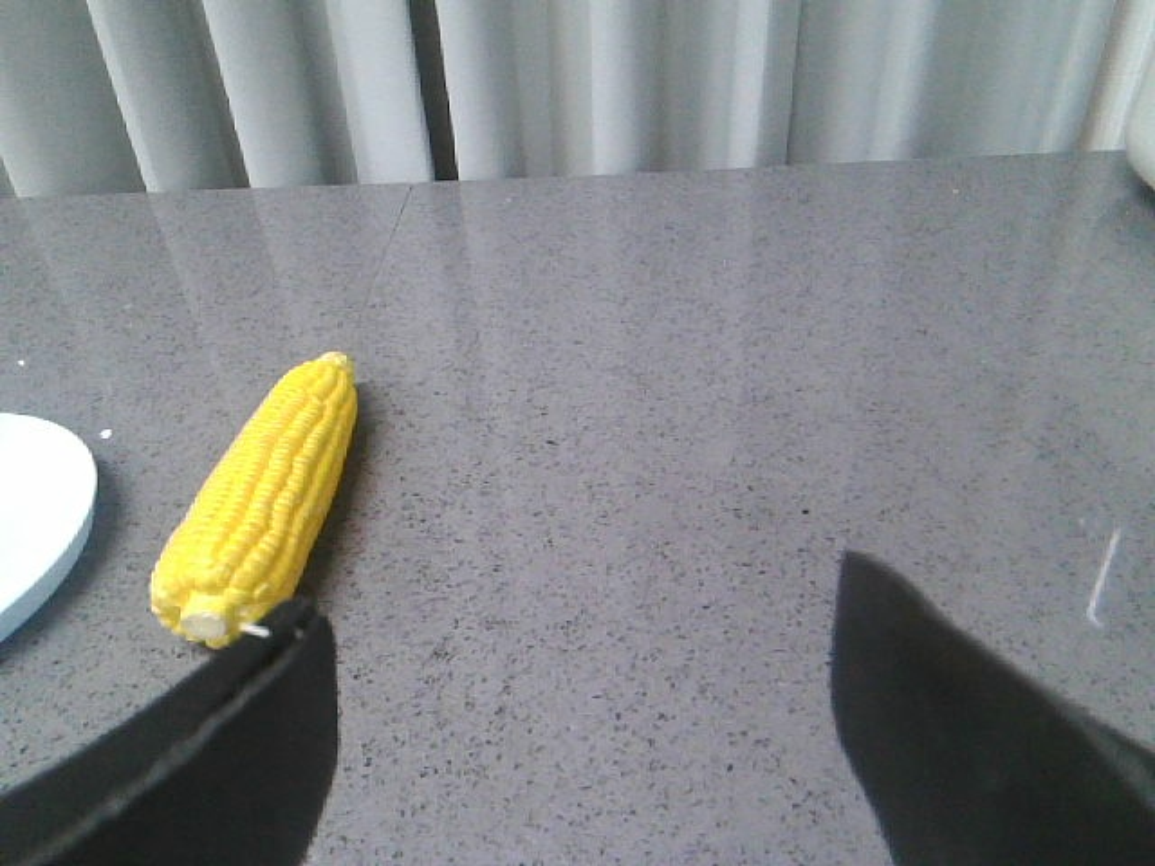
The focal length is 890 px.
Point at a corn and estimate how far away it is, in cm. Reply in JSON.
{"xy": [230, 563], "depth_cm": 31.8}
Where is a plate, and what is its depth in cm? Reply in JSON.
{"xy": [46, 460], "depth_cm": 41.9}
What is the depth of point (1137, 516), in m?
0.378
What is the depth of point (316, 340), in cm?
52.9
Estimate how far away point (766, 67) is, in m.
0.674
